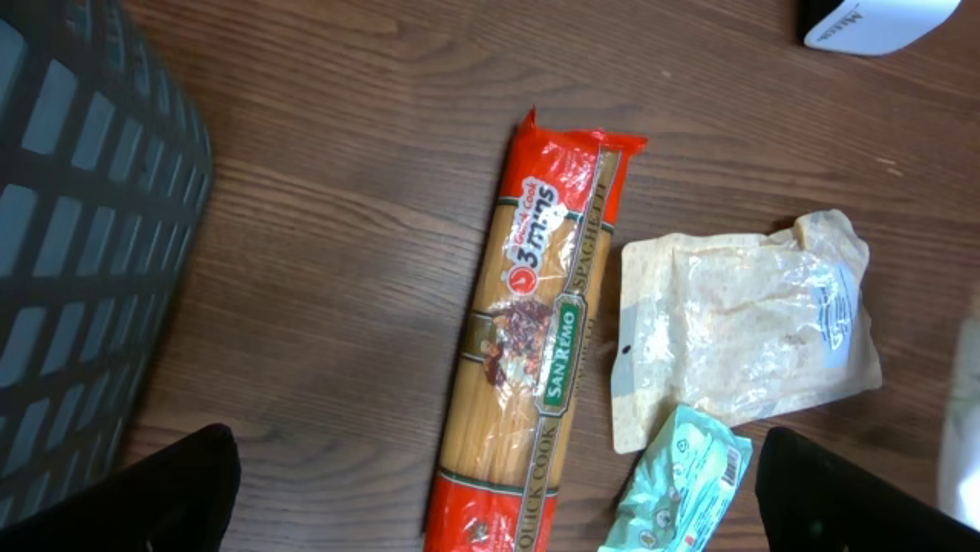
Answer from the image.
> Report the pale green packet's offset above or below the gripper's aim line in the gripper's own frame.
8.0 inches down
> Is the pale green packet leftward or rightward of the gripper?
Right
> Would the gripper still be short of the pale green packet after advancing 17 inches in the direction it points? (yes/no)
No
